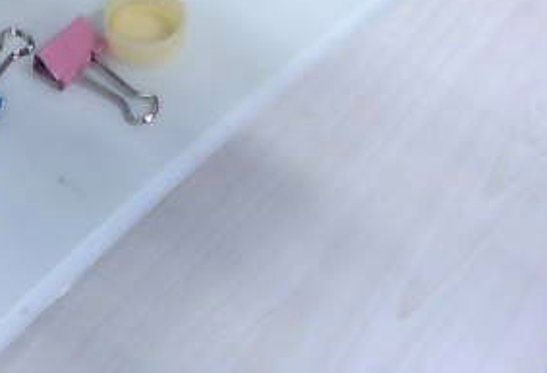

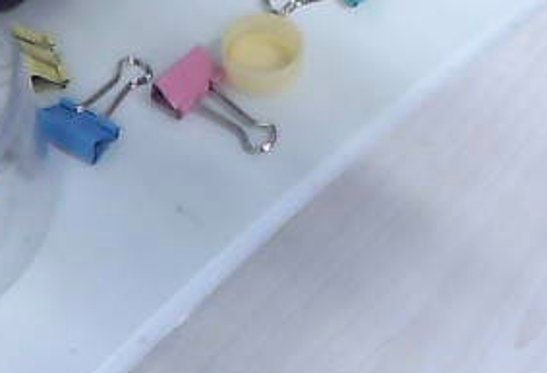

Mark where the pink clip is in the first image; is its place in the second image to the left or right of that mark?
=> right
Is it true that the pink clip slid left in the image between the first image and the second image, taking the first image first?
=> no
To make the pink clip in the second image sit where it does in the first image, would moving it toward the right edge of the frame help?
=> no
